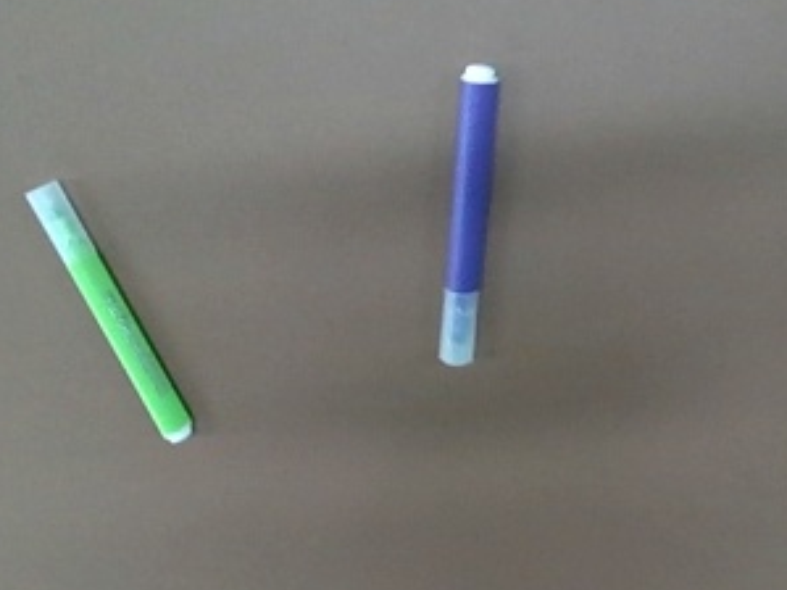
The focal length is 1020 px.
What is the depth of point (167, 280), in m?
0.468
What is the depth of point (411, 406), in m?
0.489
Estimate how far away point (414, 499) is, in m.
0.509
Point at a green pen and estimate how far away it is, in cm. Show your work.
Position in the image: (59, 219)
Edge pixels: (42, 188), (184, 437)
Size in pixels = √((184 − 42)² + (437 − 188)²) = 287 px
True size ≈ 13.1 cm
Depth = focal length × true size ÷ size in pixels = 1020 × 13.1 ÷ 287 = 46.6 cm
